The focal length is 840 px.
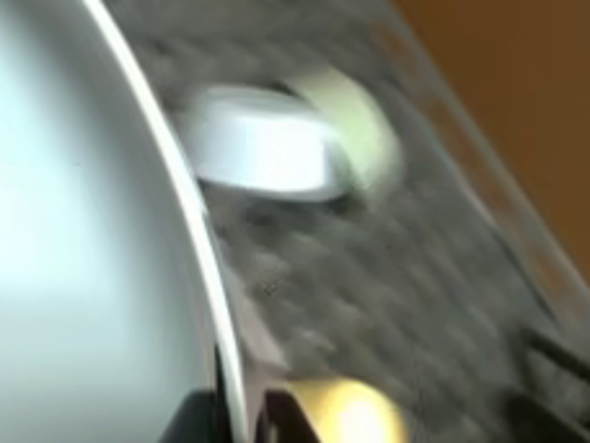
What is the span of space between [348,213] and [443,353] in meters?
0.136

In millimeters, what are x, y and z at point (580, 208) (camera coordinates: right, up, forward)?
(321, 17, 969)

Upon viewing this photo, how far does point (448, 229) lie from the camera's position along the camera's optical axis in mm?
821

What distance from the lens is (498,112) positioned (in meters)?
0.986

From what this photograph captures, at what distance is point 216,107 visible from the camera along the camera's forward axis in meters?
0.558

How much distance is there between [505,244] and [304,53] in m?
0.295

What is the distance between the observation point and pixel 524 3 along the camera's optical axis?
938 millimetres

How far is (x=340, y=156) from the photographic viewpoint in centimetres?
62.8

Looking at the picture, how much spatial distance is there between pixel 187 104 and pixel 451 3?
46.6cm

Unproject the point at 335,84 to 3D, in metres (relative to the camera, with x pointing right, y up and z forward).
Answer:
(0.030, 0.108, 0.655)

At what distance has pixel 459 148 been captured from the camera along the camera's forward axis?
0.895 metres

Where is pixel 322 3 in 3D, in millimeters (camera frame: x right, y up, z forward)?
(28, 229, 871)

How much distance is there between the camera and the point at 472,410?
68.4 cm

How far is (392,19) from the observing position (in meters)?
0.891

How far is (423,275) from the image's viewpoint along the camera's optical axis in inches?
29.29
